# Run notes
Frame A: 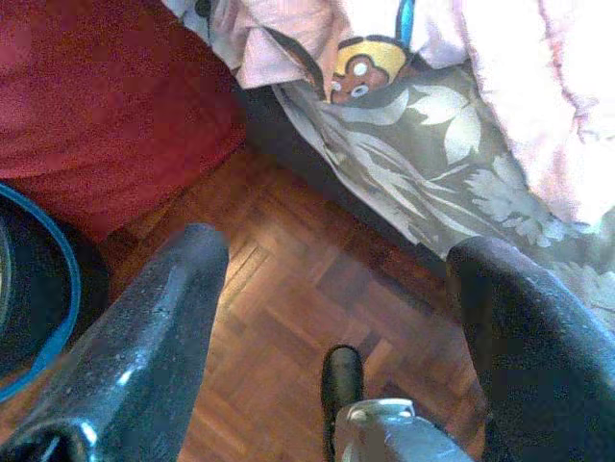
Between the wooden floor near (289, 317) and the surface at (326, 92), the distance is 456 millimetres.
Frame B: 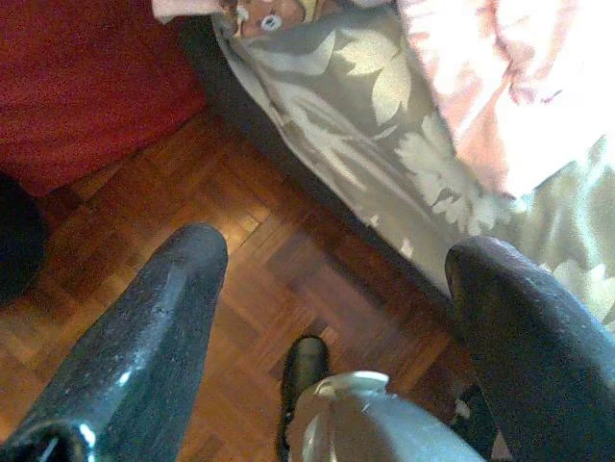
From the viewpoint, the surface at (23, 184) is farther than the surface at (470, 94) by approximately 315 millimetres.
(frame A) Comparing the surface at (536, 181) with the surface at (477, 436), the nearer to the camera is the surface at (536, 181).
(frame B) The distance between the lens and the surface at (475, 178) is 270 millimetres.
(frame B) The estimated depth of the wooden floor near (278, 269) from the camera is 651 millimetres.
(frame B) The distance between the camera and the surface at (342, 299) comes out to 648 millimetres.
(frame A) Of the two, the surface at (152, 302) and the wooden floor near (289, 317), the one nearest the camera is the surface at (152, 302).
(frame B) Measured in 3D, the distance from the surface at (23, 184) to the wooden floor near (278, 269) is 398 millimetres.
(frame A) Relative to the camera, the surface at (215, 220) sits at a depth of 699 millimetres.
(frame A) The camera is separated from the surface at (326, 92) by 294 millimetres.
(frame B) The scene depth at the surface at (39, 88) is 457 millimetres.
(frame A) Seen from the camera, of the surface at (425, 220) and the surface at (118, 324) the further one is the surface at (425, 220).
